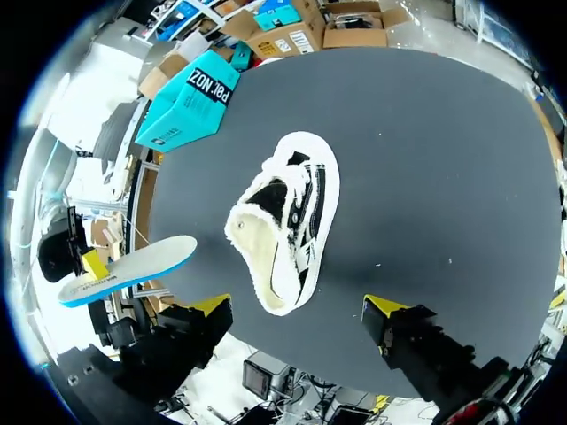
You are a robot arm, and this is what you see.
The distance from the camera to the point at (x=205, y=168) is 0.403 metres.
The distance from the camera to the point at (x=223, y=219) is 0.355 metres.
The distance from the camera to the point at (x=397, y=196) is 0.223 metres.
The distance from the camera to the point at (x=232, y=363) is 1.344 metres.
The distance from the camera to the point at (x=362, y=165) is 0.246 metres.
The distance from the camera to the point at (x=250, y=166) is 0.336 metres.
